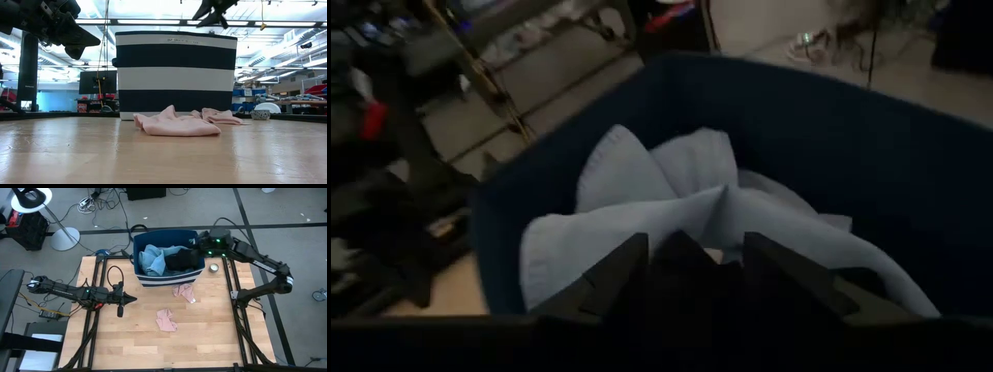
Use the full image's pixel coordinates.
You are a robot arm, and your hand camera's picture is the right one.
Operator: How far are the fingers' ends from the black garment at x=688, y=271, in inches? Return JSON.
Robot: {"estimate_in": 4.6}
